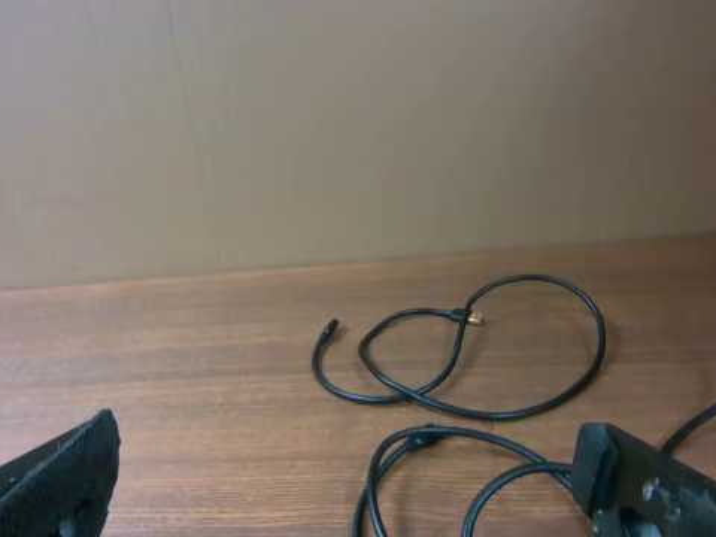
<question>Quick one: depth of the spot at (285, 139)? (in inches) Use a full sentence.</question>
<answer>In camera coordinates, the spot at (285, 139) has a depth of 22.6 in.</answer>
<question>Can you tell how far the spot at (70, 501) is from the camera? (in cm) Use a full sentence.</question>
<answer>The distance from the camera to the spot at (70, 501) is 7.9 cm.</answer>
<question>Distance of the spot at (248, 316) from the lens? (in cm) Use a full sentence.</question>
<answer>The spot at (248, 316) lies at roughly 53.6 cm from the camera.</answer>
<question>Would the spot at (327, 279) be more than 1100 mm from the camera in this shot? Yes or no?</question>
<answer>no</answer>
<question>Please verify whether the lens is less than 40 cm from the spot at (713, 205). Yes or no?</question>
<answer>no</answer>
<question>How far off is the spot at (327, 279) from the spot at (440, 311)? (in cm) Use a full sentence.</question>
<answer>Between the spot at (440, 311) and the spot at (327, 279), the distance is 16.2 cm.</answer>
